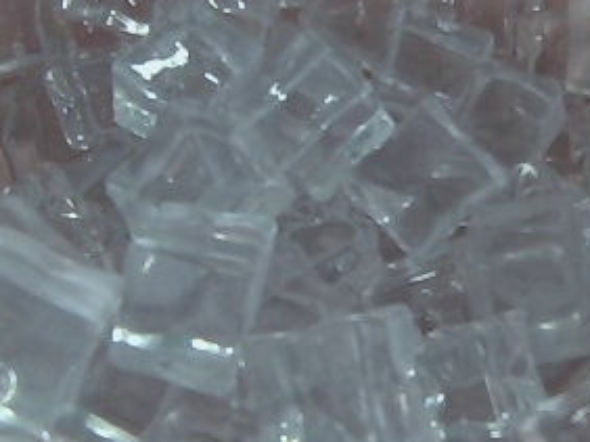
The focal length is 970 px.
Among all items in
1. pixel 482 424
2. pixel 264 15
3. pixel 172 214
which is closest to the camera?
pixel 482 424

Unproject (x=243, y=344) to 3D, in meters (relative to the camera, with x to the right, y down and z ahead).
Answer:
(-0.008, 0.021, 0.167)

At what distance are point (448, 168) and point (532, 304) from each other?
31 mm

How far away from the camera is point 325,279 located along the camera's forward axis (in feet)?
0.603

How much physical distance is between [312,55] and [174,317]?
0.059 metres

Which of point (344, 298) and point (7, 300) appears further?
point (344, 298)

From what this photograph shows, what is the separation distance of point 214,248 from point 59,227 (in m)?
0.034

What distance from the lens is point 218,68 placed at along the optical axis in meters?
0.195

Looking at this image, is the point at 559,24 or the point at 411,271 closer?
the point at 411,271

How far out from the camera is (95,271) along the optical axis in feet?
0.555

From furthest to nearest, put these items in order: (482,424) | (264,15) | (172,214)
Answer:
(264,15) → (172,214) → (482,424)

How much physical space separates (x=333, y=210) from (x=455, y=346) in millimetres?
36

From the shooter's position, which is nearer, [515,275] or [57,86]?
[515,275]

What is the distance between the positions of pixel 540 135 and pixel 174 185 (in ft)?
0.240

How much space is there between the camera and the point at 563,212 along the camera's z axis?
17.9 cm

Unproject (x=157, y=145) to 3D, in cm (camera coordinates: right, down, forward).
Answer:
(-2.5, -1.4, 18.7)

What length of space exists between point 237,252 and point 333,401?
32mm

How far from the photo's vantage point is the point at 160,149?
0.187 metres

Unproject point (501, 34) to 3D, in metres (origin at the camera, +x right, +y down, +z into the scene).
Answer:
(0.046, -0.042, 0.214)

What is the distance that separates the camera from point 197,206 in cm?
18.2

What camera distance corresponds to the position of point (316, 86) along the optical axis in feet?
0.625

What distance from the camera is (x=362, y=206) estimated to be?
0.186 m

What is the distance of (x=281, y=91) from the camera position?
0.629 feet
